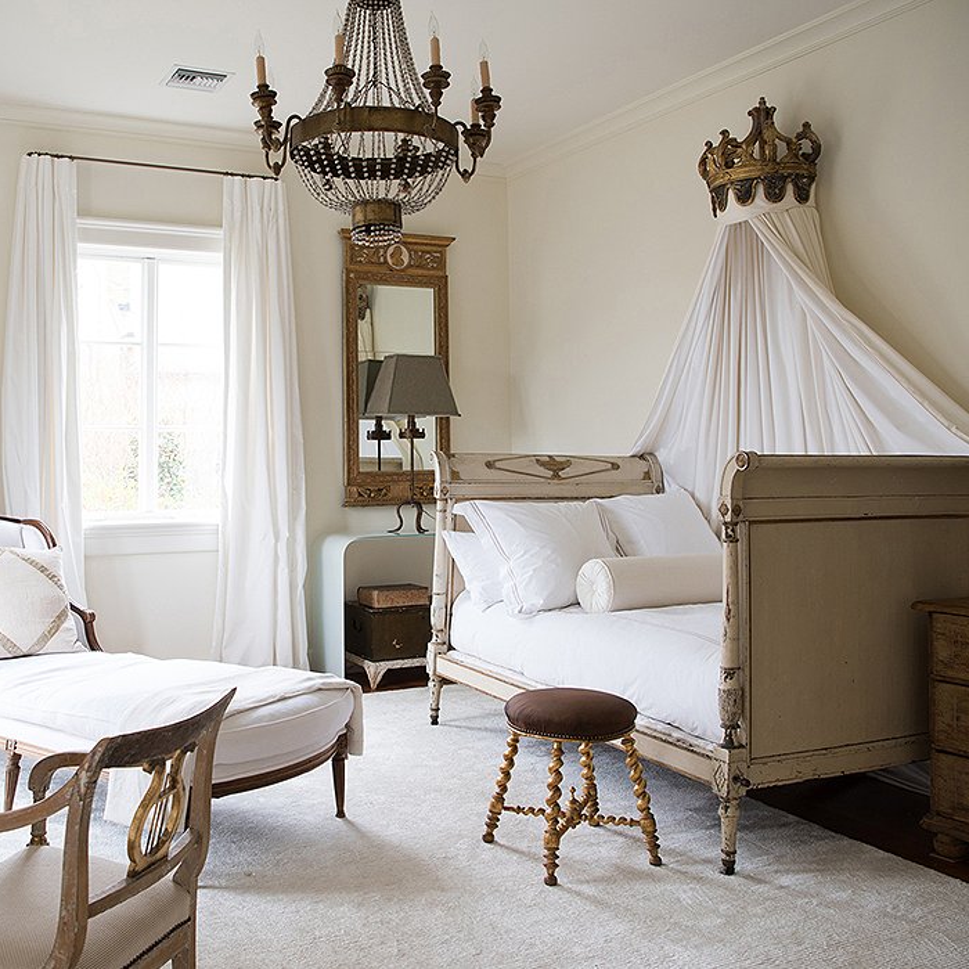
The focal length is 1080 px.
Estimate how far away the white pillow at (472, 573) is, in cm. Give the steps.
Edge pixels: (457, 531), (490, 607)
Physical size ≈ 34.6 cm
Size in the image = √((490 − 457)² + (607 − 531)²) = 83 px
Distance from the camera = focal length × physical size / size in the image = 1080 × 34.6 / 83 = 450.2 cm
